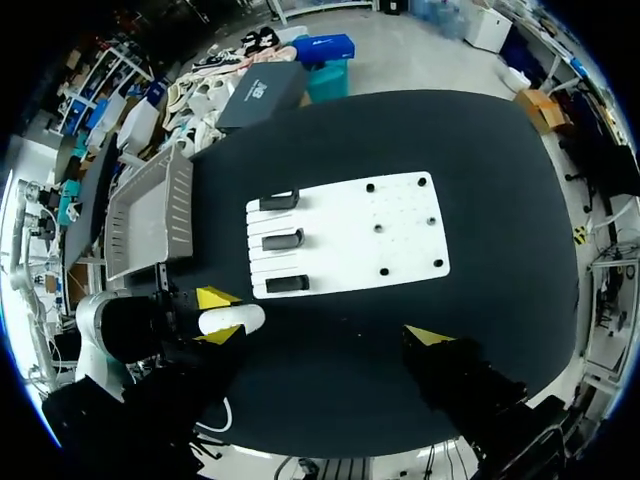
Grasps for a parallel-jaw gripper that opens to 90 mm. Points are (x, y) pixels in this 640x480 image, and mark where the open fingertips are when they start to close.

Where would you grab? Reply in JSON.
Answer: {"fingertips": [[289, 268], [293, 297]]}

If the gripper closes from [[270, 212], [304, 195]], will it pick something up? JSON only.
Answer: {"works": false, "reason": "finger_hits_object"}

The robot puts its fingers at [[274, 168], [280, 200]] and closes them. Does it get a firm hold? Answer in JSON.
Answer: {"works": false, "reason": "finger_hits_object"}

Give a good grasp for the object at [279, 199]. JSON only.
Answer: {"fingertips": [[283, 191], [284, 217]]}

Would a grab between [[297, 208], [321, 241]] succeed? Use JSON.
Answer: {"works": false, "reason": "slips"}

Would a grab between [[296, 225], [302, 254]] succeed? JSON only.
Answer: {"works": true}

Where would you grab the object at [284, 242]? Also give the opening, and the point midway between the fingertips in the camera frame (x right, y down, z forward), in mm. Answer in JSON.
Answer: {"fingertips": [[286, 228], [289, 256]], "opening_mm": 42, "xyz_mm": [-54, -13, 305]}

